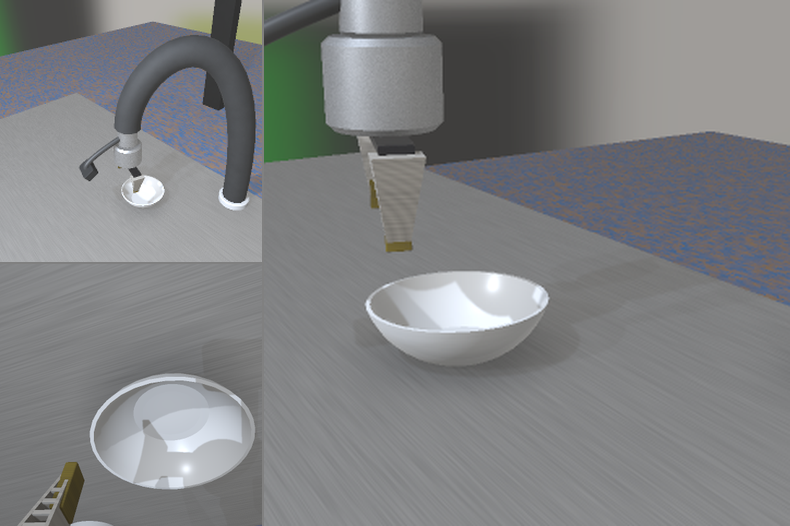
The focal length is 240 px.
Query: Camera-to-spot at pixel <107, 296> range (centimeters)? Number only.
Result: 16.8
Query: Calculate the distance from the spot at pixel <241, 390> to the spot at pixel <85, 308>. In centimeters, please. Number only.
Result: 14.4
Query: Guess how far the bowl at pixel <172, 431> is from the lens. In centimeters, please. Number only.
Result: 23.6
